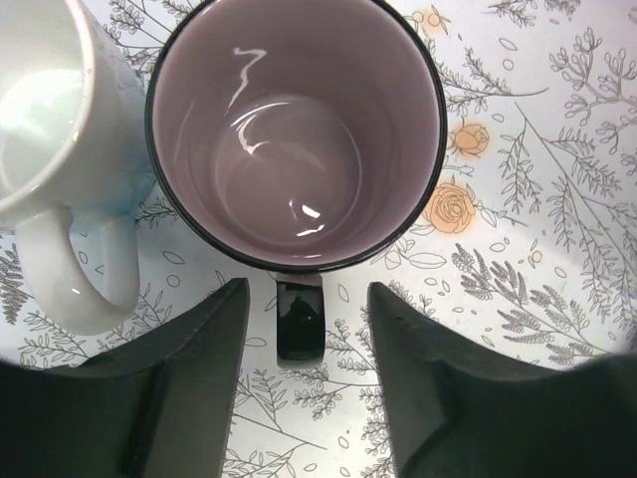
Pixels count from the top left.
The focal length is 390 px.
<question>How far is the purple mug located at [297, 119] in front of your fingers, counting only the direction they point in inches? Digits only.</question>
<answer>2.5</answer>
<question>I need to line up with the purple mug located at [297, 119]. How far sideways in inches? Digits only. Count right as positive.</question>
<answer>-0.2</answer>
